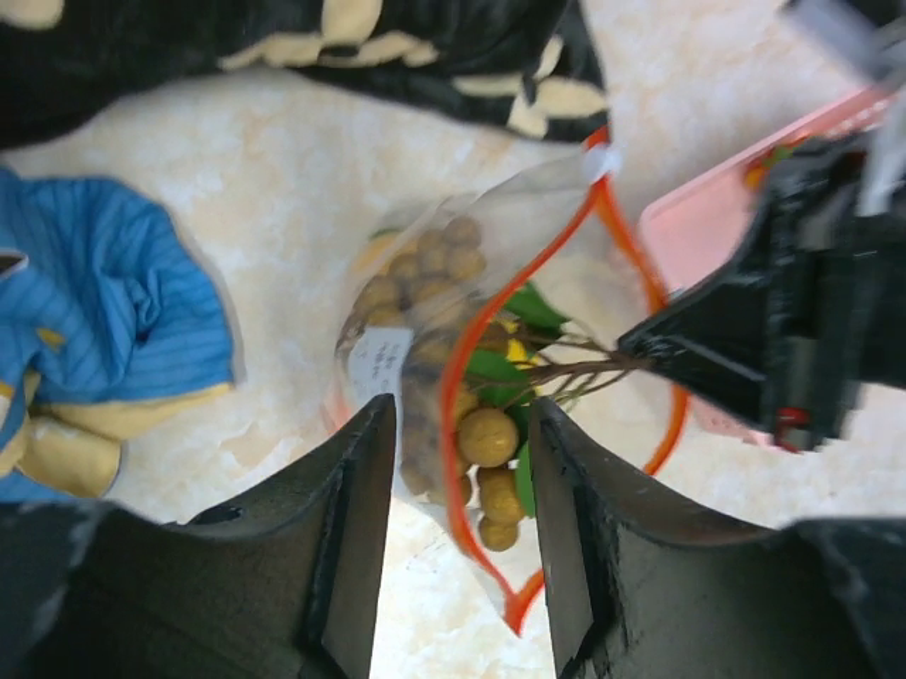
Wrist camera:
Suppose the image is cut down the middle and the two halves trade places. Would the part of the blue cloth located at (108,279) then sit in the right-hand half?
Yes

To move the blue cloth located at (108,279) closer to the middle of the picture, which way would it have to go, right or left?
Right

